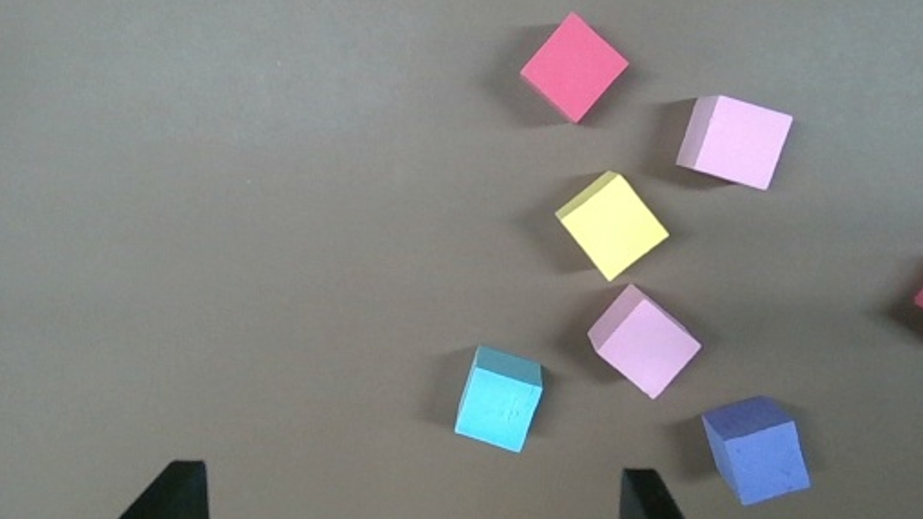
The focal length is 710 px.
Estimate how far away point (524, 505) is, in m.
0.66
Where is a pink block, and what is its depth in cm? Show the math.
Location: (637, 338)
Edge pixels: (606, 310), (679, 373)
Size in the image = √((679 − 606)² + (373 − 310)²) = 96 px
Actual size ≈ 7.9 cm
Depth = focal length × actual size ÷ size in the image = 710 × 7.9 ÷ 96 = 58.4 cm
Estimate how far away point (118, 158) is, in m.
0.63
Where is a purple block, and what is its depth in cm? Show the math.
Location: (753, 438)
Edge pixels: (743, 402), (770, 498)
Size in the image = √((770 − 743)² + (498 − 402)²) = 100 px
Actual size ≈ 8.2 cm
Depth = focal length × actual size ÷ size in the image = 710 × 8.2 ÷ 100 = 58.2 cm
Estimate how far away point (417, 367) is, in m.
0.65
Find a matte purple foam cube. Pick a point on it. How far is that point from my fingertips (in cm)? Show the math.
Where the fingertips would meet: at (415, 504), depth ≈ 16.4 cm
Matte purple foam cube: at (737, 138), depth ≈ 54.1 cm
Forward = object depth − fingertip depth = 54.1 − 16.4 = 37.7 cm
Right of the fingertips ≈ 22.5 cm
Down from the fingertips ≈ -13.9 cm
Total distance = √(forward² + right² + down²) = √(37.7² + 22.5² + (-13.9)²) = 46.1 cm
